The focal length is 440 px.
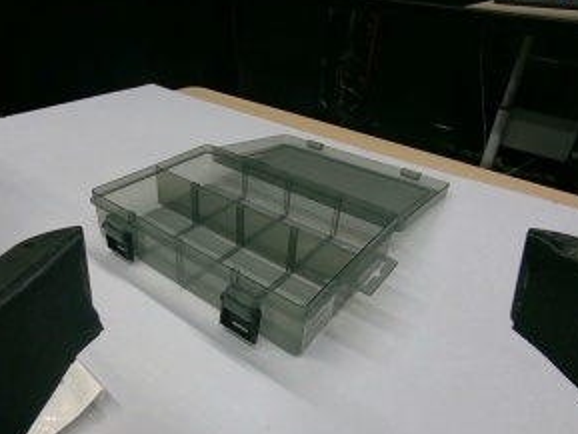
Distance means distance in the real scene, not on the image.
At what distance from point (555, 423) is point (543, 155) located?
155.7cm

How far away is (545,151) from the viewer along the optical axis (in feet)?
5.101

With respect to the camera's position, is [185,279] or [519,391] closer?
[519,391]

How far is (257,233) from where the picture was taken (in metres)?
0.325

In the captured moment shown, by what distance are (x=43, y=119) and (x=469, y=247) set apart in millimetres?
526

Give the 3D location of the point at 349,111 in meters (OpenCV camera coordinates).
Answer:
(0.293, -0.525, 2.169)

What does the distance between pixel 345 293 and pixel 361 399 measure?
6.9cm

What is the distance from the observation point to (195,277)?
11.04 inches

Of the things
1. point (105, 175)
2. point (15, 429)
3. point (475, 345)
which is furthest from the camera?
point (105, 175)

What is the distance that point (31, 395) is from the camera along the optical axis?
0.215 ft

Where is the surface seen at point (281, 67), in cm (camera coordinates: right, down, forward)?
(-3.6, -63.6, 183.8)

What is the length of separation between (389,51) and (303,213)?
1.925 metres

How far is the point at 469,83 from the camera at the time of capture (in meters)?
1.931

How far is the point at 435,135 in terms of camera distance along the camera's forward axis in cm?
210.8

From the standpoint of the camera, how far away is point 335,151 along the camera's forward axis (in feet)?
1.630

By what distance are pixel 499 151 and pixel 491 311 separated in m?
1.665

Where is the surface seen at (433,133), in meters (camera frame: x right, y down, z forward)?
(0.681, -0.400, 2.109)

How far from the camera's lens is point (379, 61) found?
2.103 m

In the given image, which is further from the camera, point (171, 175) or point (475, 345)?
point (171, 175)

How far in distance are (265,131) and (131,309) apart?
13.44 inches

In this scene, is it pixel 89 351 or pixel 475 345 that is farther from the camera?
pixel 475 345

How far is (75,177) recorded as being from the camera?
1.378 ft

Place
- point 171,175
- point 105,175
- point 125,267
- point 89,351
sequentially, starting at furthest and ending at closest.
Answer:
point 105,175 > point 171,175 > point 125,267 > point 89,351
